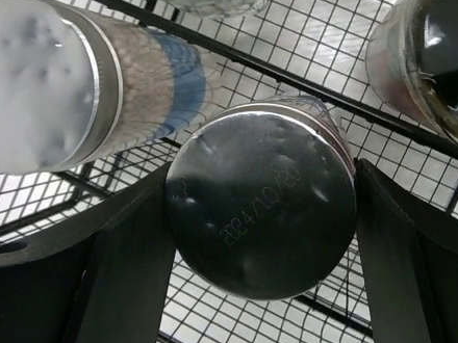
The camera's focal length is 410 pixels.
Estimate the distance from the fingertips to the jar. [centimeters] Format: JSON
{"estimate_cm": 3.5}
